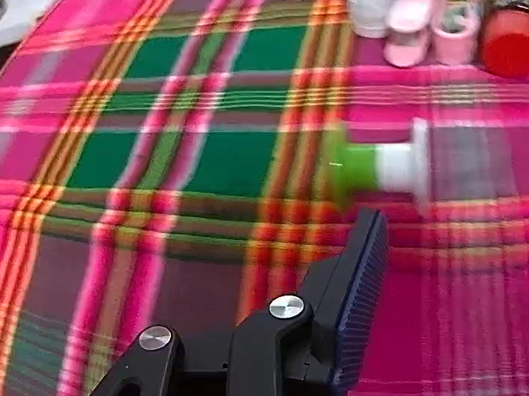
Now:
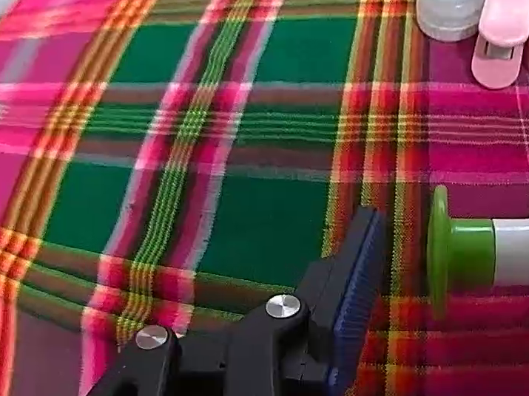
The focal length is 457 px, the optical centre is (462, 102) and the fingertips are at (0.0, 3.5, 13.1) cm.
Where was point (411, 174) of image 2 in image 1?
[333, 124]
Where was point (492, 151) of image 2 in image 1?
[394, 108]
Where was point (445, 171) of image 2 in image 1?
[358, 122]
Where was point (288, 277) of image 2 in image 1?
[246, 192]
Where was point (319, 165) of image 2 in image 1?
[271, 122]
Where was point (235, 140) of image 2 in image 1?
[216, 109]
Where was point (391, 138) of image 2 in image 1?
[323, 103]
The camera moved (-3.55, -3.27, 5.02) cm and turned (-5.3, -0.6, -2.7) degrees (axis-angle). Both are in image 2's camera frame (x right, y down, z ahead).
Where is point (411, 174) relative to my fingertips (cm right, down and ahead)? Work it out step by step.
In image 1: (333, 124)
Lens distortion: small
Without the rotation = (333, 124) rotated by (5.3, 0.6, 2.7) degrees = (338, 76)
Shift in y = 76 − 174 = -98 px
Pixels from centre = 76 − 102 = -26 px
Depth = (focal length × move down − pixels from centre × move ahead) ÷ shift = (457 × (-3.27) − (-26) × 5.02) ÷ (-98) = (-1494.39 − (-130.52)) ÷ (-98) = -1363.87 ÷ (-98) = 13.9 cm
Right of the camera = (x − centre x) × depth ÷ focal length = (411 − 462) × 13.9 ÷ 457 = -1.6 cm
Down from the camera = (y − centre y) × depth ÷ focal length = (174 − 102) × 13.9 ÷ 457 = 2.2 cm
Offset = (right, down, depth) − fingertips = (-1.6, 2.2, 13.9) − (0.0, 3.5, 13.1) = (-1.6, -1.3, 0.8) cm
Is that point where the fingertips would close? maybe
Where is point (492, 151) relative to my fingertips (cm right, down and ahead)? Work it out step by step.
In image 1: (394, 108)
Lens distortion: small
Without the rotation = (394, 108) rotated by (5.3, 0.6, 2.7) degrees = (399, 63)
Shift in x = 399 − 492 = -93 px
Pixels from centre = 399 − 462 = -63 px
Depth = (focal length × move right − pixels from centre × move ahead) ÷ shift = (457 × (-3.55) − (-63) × 5.02) ÷ (-93) = (-1622.35 − (-316.26)) ÷ (-93) = -1306.09 ÷ (-93) = 14.0 cm
Right of the camera = (x − centre x) × depth ÷ focal length = (492 − 462) × 14.0 ÷ 457 = 0.9 cm
Down from the camera = (y − centre y) × depth ÷ focal length = (151 − 102) × 14.0 ÷ 457 = 1.5 cm
Offset = (right, down, depth) − fingertips = (0.9, 1.5, 14.0) − (0.0, 3.5, 13.1) = (0.9, -2.0, 0.9) cm
Is that point where the fingertips would close? maybe
